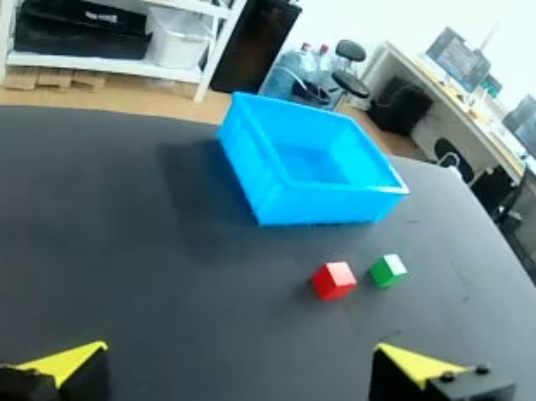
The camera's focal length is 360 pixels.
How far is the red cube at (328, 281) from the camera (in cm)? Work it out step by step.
True span: about 4.6 cm
Edge pixels: (313, 290), (351, 270)
Span in the image = sqrt((351 - 313)^2 + (290 - 270)^2) = 43 px
Depth = focal length * true span / span in the image = 360 * 4.6 / 43 = 38.5 cm
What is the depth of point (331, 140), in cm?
57.4
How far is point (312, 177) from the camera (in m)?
0.517
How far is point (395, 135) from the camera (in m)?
3.022
